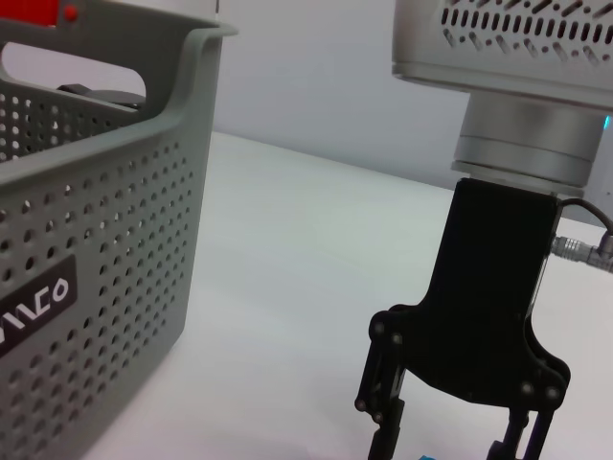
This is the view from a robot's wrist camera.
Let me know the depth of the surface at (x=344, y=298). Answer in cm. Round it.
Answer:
Roughly 46 centimeters.
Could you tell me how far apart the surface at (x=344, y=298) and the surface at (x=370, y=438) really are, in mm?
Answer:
153 millimeters
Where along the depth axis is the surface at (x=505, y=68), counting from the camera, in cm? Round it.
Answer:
Approximately 20 centimeters.
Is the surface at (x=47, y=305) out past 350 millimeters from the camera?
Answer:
no
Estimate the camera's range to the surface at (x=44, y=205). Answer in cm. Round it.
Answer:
I'd estimate 20 centimeters.
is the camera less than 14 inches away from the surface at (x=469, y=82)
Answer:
yes
